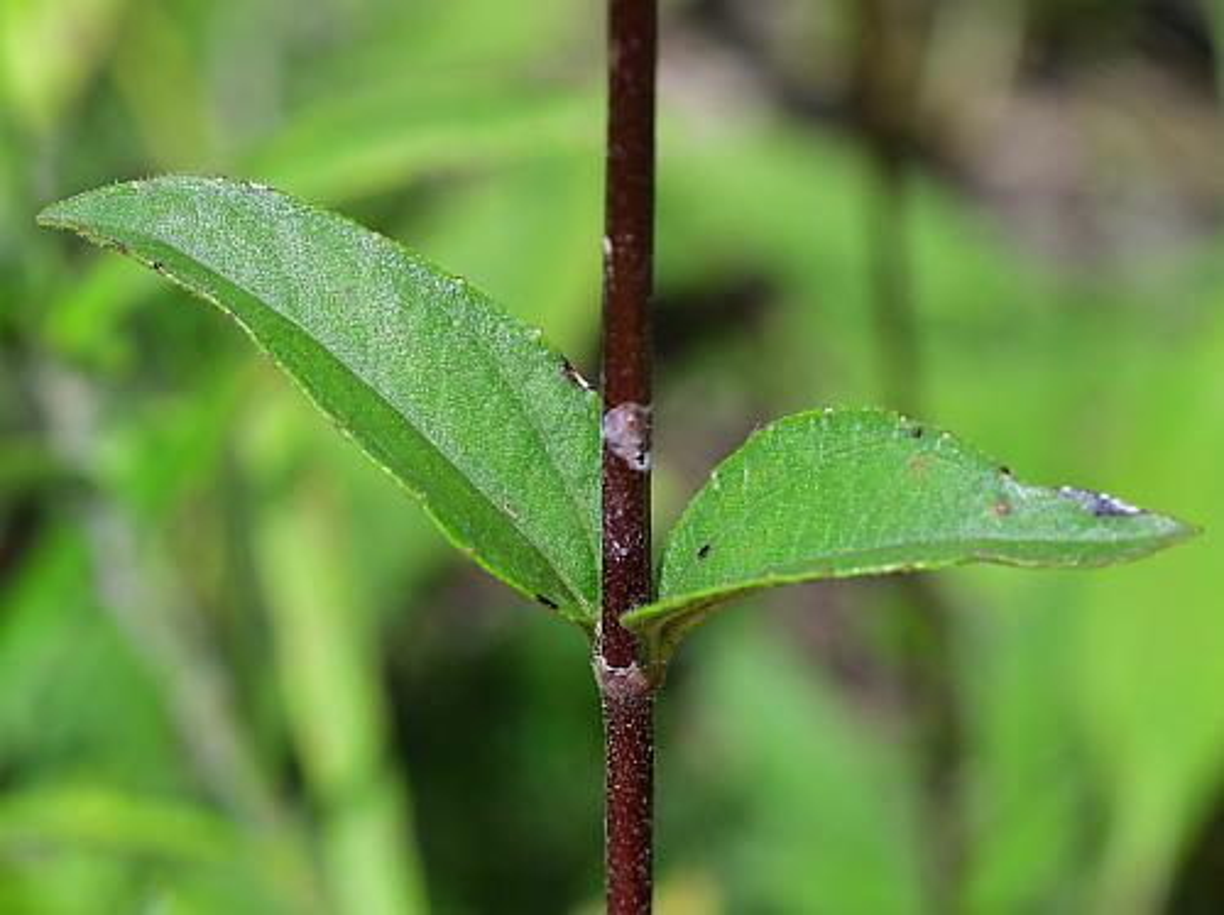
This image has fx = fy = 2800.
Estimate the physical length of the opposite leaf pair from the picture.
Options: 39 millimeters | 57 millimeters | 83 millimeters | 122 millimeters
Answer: 83 millimeters
